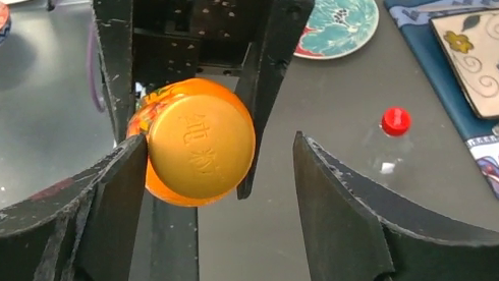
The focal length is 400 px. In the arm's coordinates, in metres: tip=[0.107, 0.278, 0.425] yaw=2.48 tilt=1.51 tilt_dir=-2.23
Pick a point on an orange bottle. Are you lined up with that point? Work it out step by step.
Orange bottle: pixel (196, 123)
Going straight down, the gripper lands at: (221, 142)
Offset right in the image ≈ -0.009 m
Offset up in the image ≈ 0.003 m
Image right, in the arm's axes = (cos(yaw), sin(yaw)) = (cos(2.48), sin(2.48)) = (-0.789, 0.614)
Image up, in the arm's axes = (-sin(yaw), cos(yaw)) = (-0.614, -0.789)
Move = offset right × image right + offset up × image up = -0.009 × (-0.789, 0.614) + 0.003 × (-0.614, -0.789) = (0.005, -0.008) m
New position = tip + move = (0.107, 0.278) + (0.005, -0.008) = (0.112, 0.270) m
Length of the move = √(0.005² + (-0.008)²) = 0.009 m
Lined up (within 0.02 m)? 0.009 < 0.02, so yes
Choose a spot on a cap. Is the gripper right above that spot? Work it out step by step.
Cap: pixel (397, 121)
Going straight down, the gripper lands at: (221, 142)
Offset right in the image ≈ 0.172 m
Offset up in the image ≈ 0.157 m
Image right, in the arm's axes = (cos(yaw), sin(yaw)) = (cos(2.48), sin(2.48)) = (-0.789, 0.614)
Image up, in the arm's axes = (-sin(yaw), cos(yaw)) = (-0.614, -0.789)
Move = offset right × image right + offset up × image up = 0.172 × (-0.789, 0.614) + 0.157 × (-0.614, -0.789) = (-0.232, -0.018) m
New position = tip + move = (0.107, 0.278) + (-0.232, -0.018) = (-0.125, 0.260) m
Length of the move = √((-0.232)² + (-0.018)²) = 0.233 m
Lined up (within 0.02 m)? 0.233 ≥ 0.02, so no
